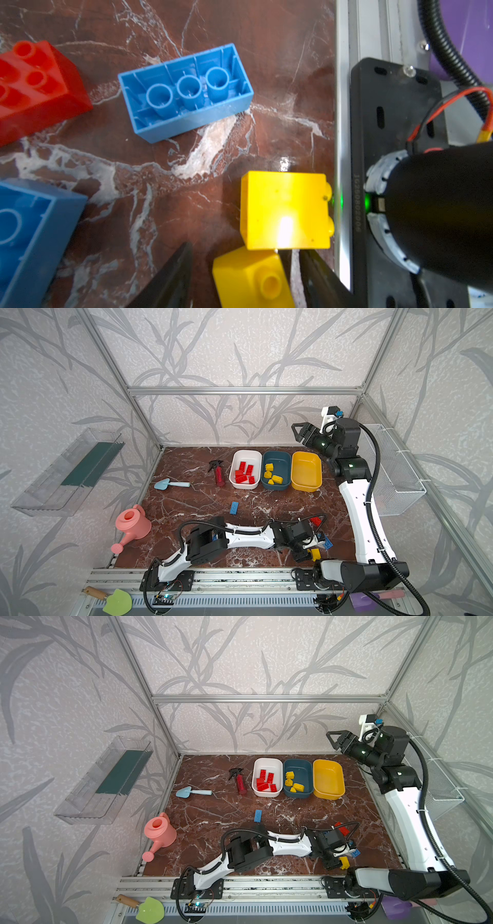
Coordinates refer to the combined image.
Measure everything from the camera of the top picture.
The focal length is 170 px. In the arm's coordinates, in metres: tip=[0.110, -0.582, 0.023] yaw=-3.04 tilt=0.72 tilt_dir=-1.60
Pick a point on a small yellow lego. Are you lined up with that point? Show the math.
Small yellow lego: pixel (250, 277)
Spot straight below the gripper: (244, 253)
Offset right in the image ~ 0.000 m
Offset up in the image ~ -0.006 m
Image right, in the arm's axes = (cos(yaw), sin(yaw)) = (cos(-3.04), sin(-3.04)) = (-0.995, -0.101)
Image up, in the arm's axes = (-sin(yaw), cos(yaw)) = (0.101, -0.995)
Move = offset right * image right + offset up * image up = 0.000 * (-0.995, -0.101) + (-0.006) * (0.101, -0.995) = (-0.001, 0.006) m
Goal = tip + move = (0.110, -0.582) + (-0.001, 0.006) = (0.109, -0.576) m
Length of the move = sqrt((-0.001)**2 + 0.006**2) = 0.006 m
Lined up (within 0.02 m)? 0.006 < 0.02, so yes
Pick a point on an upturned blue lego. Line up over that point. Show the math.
Upturned blue lego: pixel (187, 93)
Spot straight below the gripper: (244, 253)
Offset right in the image ~ -0.035 m
Offset up in the image ~ 0.083 m
Image right, in the arm's axes = (cos(yaw), sin(yaw)) = (cos(-3.04), sin(-3.04)) = (-0.995, -0.101)
Image up, in the arm's axes = (-sin(yaw), cos(yaw)) = (0.101, -0.995)
Move = offset right * image right + offset up * image up = -0.035 * (-0.995, -0.101) + 0.083 * (0.101, -0.995) = (0.043, -0.079) m
Goal = tip + move = (0.110, -0.582) + (0.043, -0.079) = (0.153, -0.661) m
Length of the move = sqrt(0.043**2 + (-0.079)**2) = 0.090 m
Lined up before moving (within 0.02 m)? 0.090 >= 0.02, so no
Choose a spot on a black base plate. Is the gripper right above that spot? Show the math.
Black base plate: pixel (395, 120)
Spot straight below the gripper: (244, 253)
Offset right in the image ~ 0.105 m
Offset up in the image ~ 0.077 m
Image right, in the arm's axes = (cos(yaw), sin(yaw)) = (cos(-3.04), sin(-3.04)) = (-0.995, -0.101)
Image up, in the arm's axes = (-sin(yaw), cos(yaw)) = (0.101, -0.995)
Move = offset right * image right + offset up * image up = 0.105 * (-0.995, -0.101) + 0.077 * (0.101, -0.995) = (-0.097, -0.087) m
Goal = tip + move = (0.110, -0.582) + (-0.097, -0.087) = (0.013, -0.669) m
Length of the move = sqrt((-0.097)**2 + (-0.087)**2) = 0.130 m
Lined up (within 0.02 m)? 0.130 >= 0.02, so no
